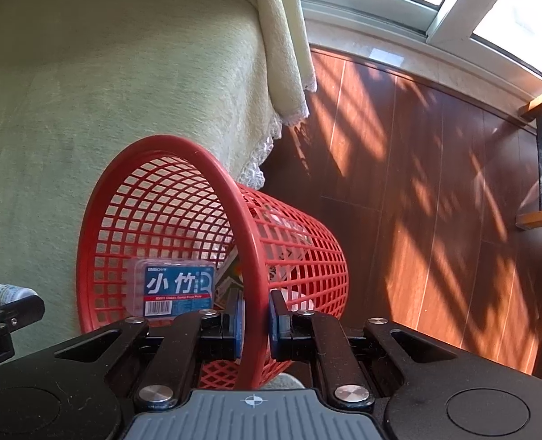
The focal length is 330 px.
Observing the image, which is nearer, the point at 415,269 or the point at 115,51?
the point at 115,51

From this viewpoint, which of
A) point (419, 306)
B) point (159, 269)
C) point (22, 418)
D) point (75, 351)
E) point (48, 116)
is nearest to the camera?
point (22, 418)

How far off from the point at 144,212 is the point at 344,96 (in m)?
0.655

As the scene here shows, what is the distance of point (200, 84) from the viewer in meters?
0.317

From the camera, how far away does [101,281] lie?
0.219m

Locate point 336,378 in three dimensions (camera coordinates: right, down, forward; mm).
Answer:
(14, 33, 62)

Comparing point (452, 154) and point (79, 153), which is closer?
point (79, 153)

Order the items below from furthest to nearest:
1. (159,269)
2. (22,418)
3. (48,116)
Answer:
(48,116) > (159,269) > (22,418)

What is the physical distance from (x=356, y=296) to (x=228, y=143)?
1.531 feet

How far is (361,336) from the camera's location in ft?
0.298

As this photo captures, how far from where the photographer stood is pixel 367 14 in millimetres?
777

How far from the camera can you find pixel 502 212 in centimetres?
74.0

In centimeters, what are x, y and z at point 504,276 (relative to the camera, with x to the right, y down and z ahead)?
(62.5, 15.1, 71.7)

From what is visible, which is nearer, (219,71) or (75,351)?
(75,351)

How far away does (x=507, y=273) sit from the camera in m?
0.718

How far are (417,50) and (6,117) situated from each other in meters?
0.956

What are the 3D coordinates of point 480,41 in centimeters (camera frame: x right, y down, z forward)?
(58.7, -48.5, 68.1)

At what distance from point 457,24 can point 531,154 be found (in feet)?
1.502

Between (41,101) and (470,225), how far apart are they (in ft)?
2.913

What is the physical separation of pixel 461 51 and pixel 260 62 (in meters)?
0.705

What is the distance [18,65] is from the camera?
11.29 inches

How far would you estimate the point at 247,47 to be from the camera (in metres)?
0.357

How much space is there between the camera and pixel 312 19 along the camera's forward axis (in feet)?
2.572
